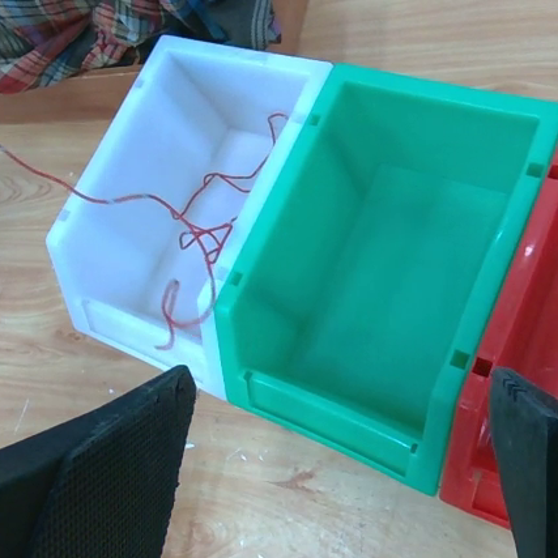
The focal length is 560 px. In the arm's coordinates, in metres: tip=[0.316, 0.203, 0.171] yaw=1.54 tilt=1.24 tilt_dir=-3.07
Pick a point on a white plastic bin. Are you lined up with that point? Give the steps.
White plastic bin: at (191, 130)
Going straight down, the gripper lands at: (419, 437)
Gap right in the image ≈ -0.146 m
Gap up in the image ≈ 0.205 m
Image right, in the arm's axes = (cos(yaw), sin(yaw)) = (cos(1.54), sin(1.54)) = (0.031, 1.000)
Image up, in the arm's axes = (-sin(yaw), cos(yaw)) = (-1.000, 0.031)
Move = gap right * image right + gap up * image up = -0.146 * (0.031, 1.000) + 0.205 * (-1.000, 0.031) = (-0.210, -0.140) m
New position = tip + move = (0.316, 0.203) + (-0.210, -0.140) = (0.106, 0.063) m
Length of the move = sqrt((-0.210)^2 + (-0.140)^2) = 0.252 m
Lined up (within 0.02 m)? 0.252 >= 0.02, so no
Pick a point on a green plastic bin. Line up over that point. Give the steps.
Green plastic bin: at (371, 267)
Going straight down, the gripper lands at: (419, 437)
Gap right in the image ≈ -0.035 m
Gap up in the image ≈ 0.107 m
Image right, in the arm's axes = (cos(yaw), sin(yaw)) = (cos(1.54), sin(1.54)) = (0.031, 1.000)
Image up, in the arm's axes = (-sin(yaw), cos(yaw)) = (-1.000, 0.031)
Move = gap right * image right + gap up * image up = -0.035 * (0.031, 1.000) + 0.107 * (-1.000, 0.031) = (-0.108, -0.032) m
New position = tip + move = (0.316, 0.203) + (-0.108, -0.032) = (0.208, 0.171) m
Length of the move = sqrt((-0.108)^2 + (-0.032)^2) = 0.113 m
Lined up to begin with (within 0.02 m)? 0.113 >= 0.02, so no
